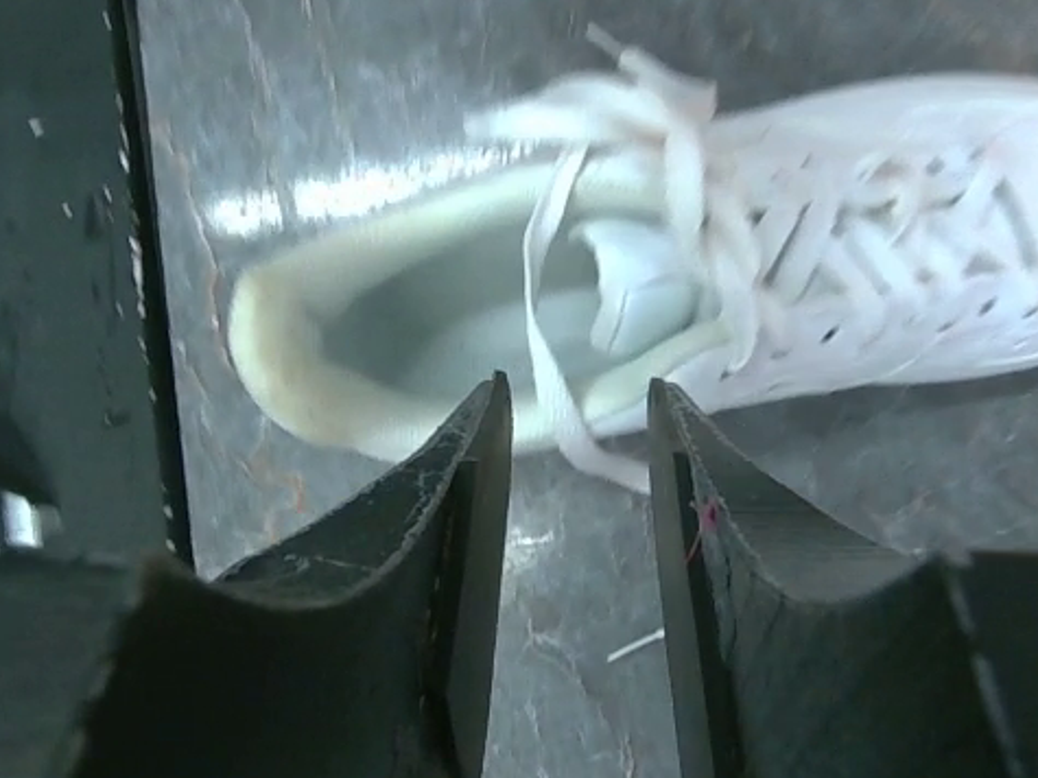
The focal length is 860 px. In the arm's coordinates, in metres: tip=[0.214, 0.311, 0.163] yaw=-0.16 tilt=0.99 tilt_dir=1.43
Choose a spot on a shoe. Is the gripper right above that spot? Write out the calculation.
Shoe: pixel (916, 230)
Going straight down, the gripper lands at: (587, 403)
Offset right in the image ~ 0.081 m
Offset up in the image ~ 0.042 m
Image right, in the arm's axes = (cos(yaw), sin(yaw)) = (cos(-0.16), sin(-0.16)) = (0.987, -0.159)
Image up, in the arm's axes = (-sin(yaw), cos(yaw)) = (0.159, 0.987)
Move = offset right * image right + offset up * image up = 0.081 * (0.987, -0.159) + 0.042 * (0.159, 0.987) = (0.087, 0.029) m
Goal = tip + move = (0.214, 0.311) + (0.087, 0.029) = (0.301, 0.340) m
Distance to move = sqrt(0.087**2 + 0.029**2) = 0.092 m
Lined up (within 0.02 m)? 0.092 >= 0.02, so no
